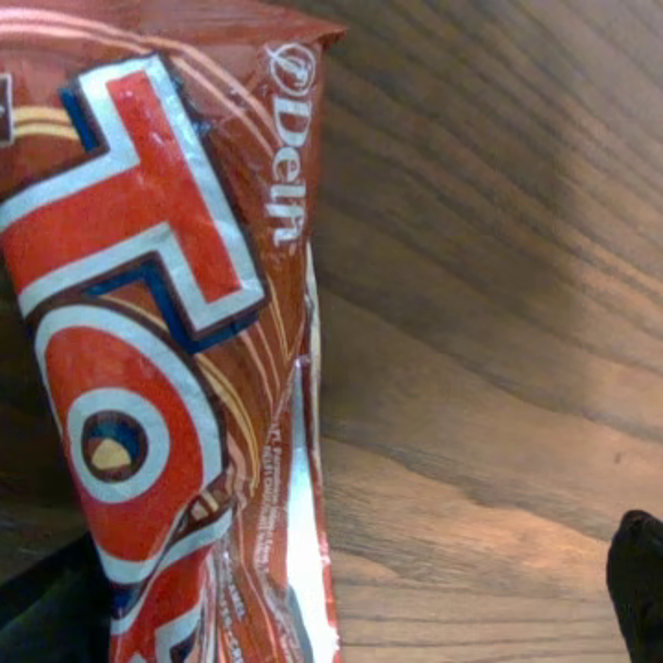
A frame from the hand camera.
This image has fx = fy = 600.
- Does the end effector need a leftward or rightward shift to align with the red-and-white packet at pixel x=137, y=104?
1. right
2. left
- 2.
